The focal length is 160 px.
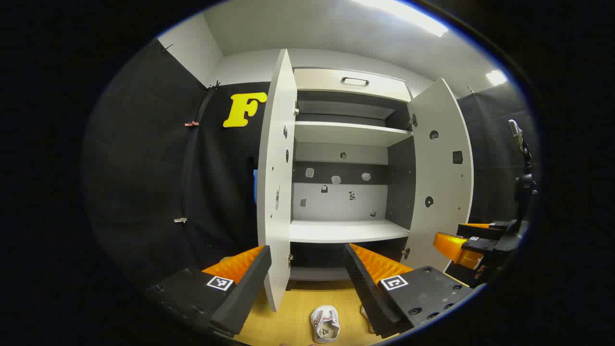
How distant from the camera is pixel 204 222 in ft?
2.581

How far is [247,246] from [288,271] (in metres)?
0.519

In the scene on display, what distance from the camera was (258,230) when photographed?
22.7 centimetres

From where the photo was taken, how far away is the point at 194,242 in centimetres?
72.4

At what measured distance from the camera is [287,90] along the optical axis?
1.127 feet

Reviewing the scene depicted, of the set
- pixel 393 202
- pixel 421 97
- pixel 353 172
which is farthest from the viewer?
pixel 353 172

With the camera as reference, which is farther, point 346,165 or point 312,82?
point 346,165

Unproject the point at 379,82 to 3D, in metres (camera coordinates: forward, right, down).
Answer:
(0.497, 0.309, -0.445)

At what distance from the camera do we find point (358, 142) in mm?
722

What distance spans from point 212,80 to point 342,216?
1580 mm

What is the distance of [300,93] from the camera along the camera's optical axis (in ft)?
1.784

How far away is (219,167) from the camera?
835 mm

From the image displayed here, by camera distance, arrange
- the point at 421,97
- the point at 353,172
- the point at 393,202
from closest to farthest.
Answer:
the point at 421,97 → the point at 393,202 → the point at 353,172

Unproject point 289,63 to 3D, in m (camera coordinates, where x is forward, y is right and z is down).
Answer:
(0.307, -0.050, -0.332)

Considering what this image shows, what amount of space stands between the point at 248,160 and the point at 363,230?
0.730 m

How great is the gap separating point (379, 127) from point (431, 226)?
439mm

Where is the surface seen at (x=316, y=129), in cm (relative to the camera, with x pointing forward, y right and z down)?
(57.5, 3.6, -19.4)

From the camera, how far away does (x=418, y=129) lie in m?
0.436

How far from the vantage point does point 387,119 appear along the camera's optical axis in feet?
2.292

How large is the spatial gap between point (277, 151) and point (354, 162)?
0.529 m

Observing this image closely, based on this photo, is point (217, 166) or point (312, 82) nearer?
point (312, 82)

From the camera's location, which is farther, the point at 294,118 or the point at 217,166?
the point at 217,166

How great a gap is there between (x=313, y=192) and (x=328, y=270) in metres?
0.410
